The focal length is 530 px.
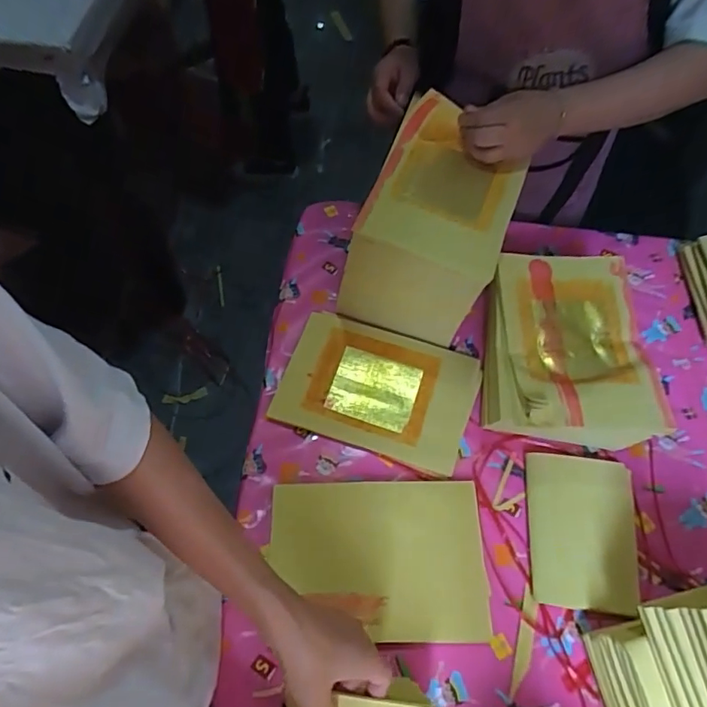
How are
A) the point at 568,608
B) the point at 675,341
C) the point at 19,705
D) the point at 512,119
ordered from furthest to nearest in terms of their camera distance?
1. the point at 675,341
2. the point at 512,119
3. the point at 568,608
4. the point at 19,705

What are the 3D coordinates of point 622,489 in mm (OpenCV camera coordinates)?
(303, 153, 602)

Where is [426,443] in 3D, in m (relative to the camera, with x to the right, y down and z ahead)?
(0.089, 0.109, 0.647)

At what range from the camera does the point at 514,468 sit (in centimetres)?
63.0

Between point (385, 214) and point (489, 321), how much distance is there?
0.622ft

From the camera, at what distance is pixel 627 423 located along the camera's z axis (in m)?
0.559

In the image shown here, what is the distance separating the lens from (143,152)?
65.41 inches

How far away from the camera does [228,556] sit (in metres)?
0.371

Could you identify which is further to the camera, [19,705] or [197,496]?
[197,496]

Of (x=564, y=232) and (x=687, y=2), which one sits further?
(x=564, y=232)

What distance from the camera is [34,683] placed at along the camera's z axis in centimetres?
22.8

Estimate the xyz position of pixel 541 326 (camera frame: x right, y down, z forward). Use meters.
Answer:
(0.217, -0.031, 0.619)

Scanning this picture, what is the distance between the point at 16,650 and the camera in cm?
21.3

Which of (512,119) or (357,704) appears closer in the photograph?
(357,704)

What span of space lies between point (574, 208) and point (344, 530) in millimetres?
631

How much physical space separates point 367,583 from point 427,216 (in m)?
0.405

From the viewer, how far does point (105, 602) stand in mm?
270

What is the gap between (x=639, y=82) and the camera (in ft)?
2.048

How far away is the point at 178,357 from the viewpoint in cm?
153.2

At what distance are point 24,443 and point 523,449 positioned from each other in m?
0.524

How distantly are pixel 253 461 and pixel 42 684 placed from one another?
40.2 centimetres

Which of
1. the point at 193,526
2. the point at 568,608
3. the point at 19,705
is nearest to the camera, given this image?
the point at 19,705

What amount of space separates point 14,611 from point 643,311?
761mm
